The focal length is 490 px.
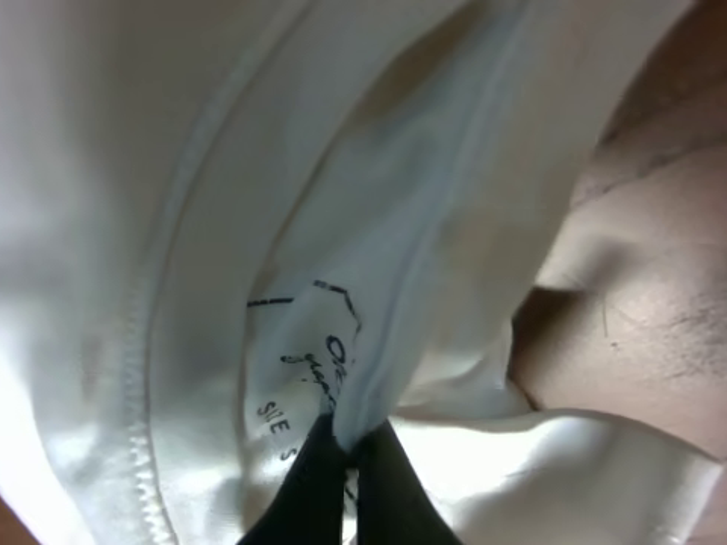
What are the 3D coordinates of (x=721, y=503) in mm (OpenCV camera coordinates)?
(94, 61, 130)

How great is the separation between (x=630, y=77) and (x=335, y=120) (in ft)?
0.18

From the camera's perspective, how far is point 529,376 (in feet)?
0.41

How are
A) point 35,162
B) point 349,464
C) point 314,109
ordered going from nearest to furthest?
point 349,464
point 314,109
point 35,162

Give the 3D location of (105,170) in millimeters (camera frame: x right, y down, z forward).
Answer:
(-64, -26, 121)

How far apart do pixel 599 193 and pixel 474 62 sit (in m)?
0.04

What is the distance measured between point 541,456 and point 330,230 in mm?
84

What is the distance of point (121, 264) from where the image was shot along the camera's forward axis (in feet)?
0.43

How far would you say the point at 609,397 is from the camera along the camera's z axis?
0.400 feet

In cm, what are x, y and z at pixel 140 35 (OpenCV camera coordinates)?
(-4.7, -5.0, 10.1)

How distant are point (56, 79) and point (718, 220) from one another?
14.5 cm

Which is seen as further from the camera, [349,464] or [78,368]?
[78,368]

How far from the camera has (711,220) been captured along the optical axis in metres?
0.10

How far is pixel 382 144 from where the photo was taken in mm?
102

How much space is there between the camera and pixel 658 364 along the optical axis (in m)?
0.11

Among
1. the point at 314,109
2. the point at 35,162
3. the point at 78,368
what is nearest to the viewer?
the point at 314,109

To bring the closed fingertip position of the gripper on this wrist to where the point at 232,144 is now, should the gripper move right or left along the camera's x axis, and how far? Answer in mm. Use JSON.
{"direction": "left", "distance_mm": 27}

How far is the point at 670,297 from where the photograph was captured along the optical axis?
106 millimetres

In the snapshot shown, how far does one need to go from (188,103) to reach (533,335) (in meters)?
0.10

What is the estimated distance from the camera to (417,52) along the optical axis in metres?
0.09

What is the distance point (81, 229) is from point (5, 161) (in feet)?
0.08

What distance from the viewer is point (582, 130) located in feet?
0.31

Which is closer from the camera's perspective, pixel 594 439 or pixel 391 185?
pixel 391 185

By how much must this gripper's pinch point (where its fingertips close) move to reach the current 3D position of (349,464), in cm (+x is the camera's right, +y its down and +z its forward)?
(0.0, -0.5, -1.8)

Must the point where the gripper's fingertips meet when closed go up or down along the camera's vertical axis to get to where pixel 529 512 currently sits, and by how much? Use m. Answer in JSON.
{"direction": "down", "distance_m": 0.036}

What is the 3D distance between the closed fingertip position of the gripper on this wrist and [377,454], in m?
0.02
